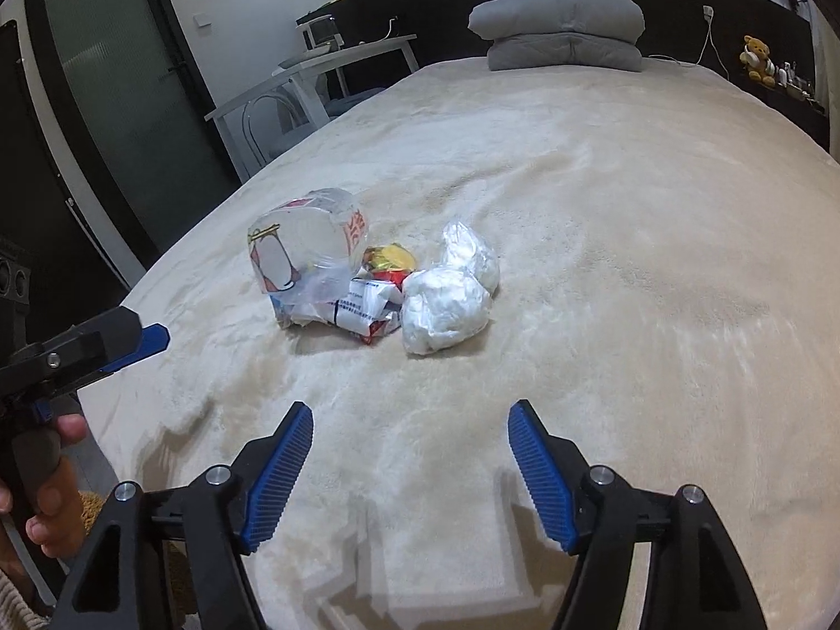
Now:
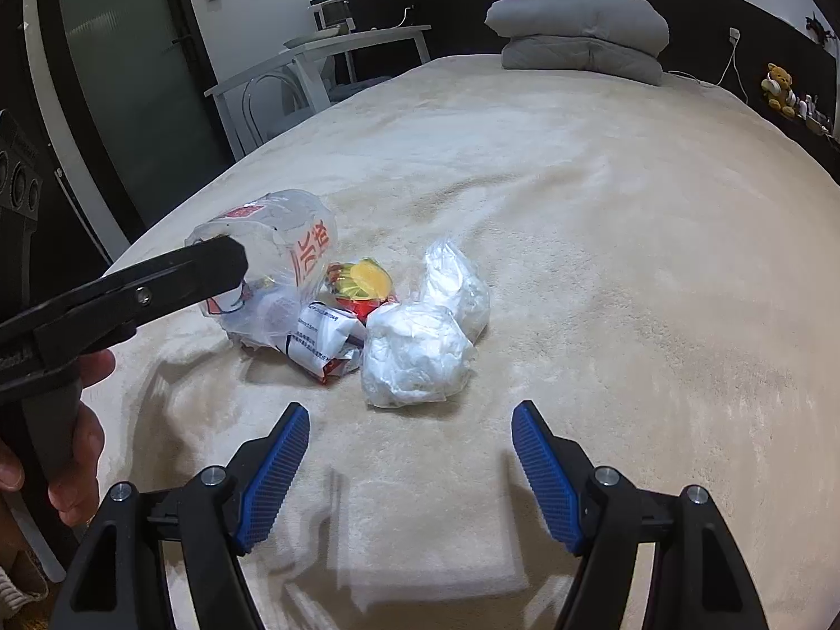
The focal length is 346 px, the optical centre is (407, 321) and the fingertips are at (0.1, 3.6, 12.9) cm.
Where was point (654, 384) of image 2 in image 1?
[642, 317]
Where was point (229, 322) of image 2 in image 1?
[284, 298]
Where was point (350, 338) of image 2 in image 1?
[389, 302]
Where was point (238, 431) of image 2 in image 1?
[293, 395]
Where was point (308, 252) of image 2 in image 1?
[353, 231]
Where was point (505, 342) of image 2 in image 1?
[515, 297]
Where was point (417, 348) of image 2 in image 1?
[447, 296]
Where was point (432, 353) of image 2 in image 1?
[459, 297]
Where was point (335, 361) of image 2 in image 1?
[377, 323]
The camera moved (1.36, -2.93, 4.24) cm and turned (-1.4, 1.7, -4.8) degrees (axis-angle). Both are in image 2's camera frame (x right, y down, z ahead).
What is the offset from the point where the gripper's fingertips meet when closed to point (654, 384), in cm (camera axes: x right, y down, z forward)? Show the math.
Same point in image 1: (642, 317)
Lens distortion: too large to triangulate
Estimated depth ~ 14.6 cm
Right of the camera ~ 13.1 cm
Down from the camera ~ 3.3 cm
Offset = (right, down, depth) - fingertips = (13.1, 3.3, 14.6) - (0.1, 3.6, 12.9) = (13.0, -0.3, 1.7) cm
Is that point where the fingertips would close? no
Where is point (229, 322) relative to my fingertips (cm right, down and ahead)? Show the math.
Same point in image 1: (284, 298)
Lens distortion: too large to triangulate
Estimated depth ~ 19.5 cm
Right of the camera ~ -11.1 cm
Down from the camera ~ 0.1 cm
Offset = (right, down, depth) - fingertips = (-11.1, 0.1, 19.5) - (0.1, 3.6, 12.9) = (-11.2, -3.5, 6.6) cm
Is that point where the fingertips would close? no
